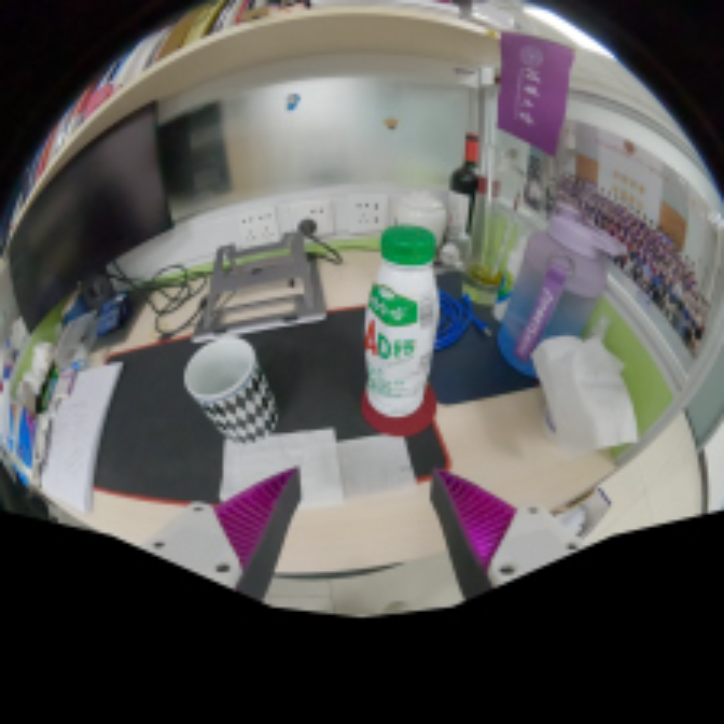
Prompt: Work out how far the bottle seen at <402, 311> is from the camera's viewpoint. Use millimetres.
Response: approx. 208 mm

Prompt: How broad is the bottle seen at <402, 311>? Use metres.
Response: approx. 0.058 m

